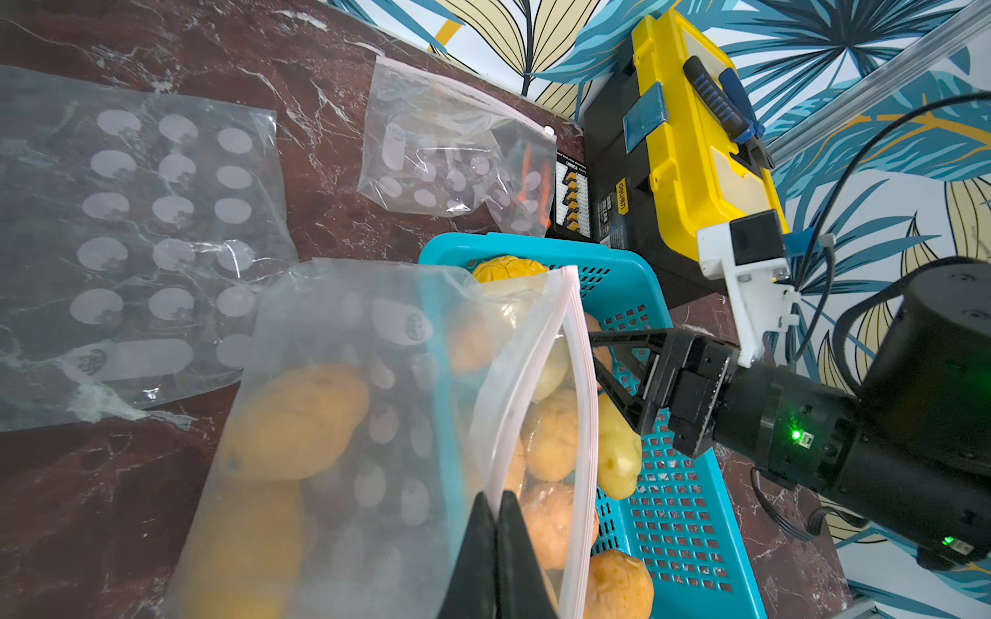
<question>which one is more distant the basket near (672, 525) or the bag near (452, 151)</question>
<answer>The bag, it's more distant.</answer>
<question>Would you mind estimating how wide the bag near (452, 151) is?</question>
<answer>I'd say 252 mm.</answer>
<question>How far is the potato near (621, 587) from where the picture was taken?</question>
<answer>Estimated at 280 mm.</answer>
